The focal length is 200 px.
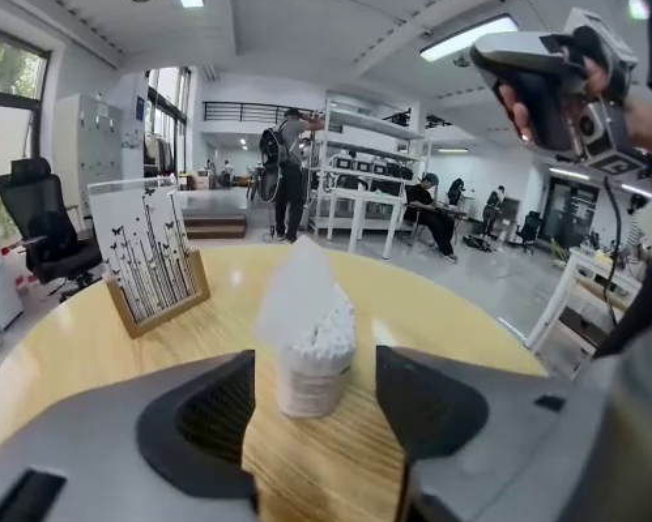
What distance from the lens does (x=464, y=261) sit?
111.42 inches

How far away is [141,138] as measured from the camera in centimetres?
234.3

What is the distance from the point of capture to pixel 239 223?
276.3cm

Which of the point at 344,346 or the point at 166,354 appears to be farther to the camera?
the point at 166,354

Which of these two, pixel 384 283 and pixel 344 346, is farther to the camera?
pixel 384 283

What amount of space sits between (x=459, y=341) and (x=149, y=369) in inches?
12.53

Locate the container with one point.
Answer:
[311, 377]

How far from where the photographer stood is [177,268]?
0.570 ft

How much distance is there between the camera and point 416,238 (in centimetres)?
364.0

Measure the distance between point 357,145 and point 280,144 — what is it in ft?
4.327

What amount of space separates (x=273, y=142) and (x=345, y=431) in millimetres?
2459

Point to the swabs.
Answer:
(322, 337)

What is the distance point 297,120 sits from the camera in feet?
6.585

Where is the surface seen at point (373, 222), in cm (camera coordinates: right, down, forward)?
(84.9, -68.9, 347.7)

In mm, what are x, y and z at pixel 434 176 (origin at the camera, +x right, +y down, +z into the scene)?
(1716, -1304, 2769)

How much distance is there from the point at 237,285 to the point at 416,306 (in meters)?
0.255

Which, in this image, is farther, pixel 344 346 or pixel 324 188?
pixel 324 188

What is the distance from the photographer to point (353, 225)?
215.0 cm

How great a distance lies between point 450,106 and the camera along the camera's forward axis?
298.6 cm
